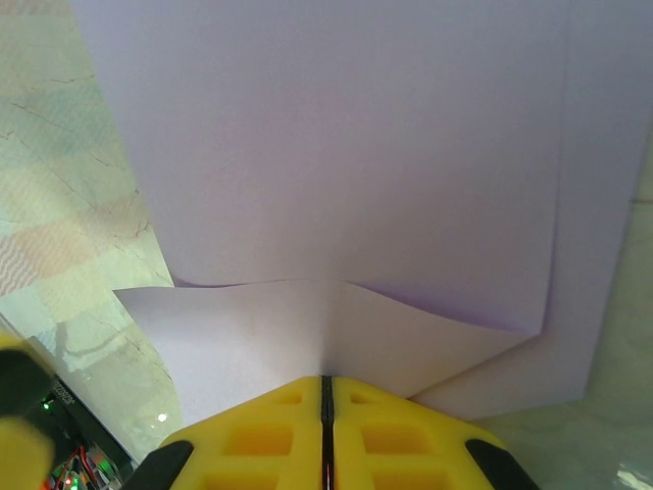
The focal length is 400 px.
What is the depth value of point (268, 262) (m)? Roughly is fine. Point (268, 262) sits about 0.09 metres away.
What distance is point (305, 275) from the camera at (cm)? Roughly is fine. 8 centimetres from the camera.
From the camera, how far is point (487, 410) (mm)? 68 millimetres, roughly.
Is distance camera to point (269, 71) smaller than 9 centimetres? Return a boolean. True
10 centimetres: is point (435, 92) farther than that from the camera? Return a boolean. False
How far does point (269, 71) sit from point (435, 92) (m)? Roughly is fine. About 0.03 metres, straight-line.
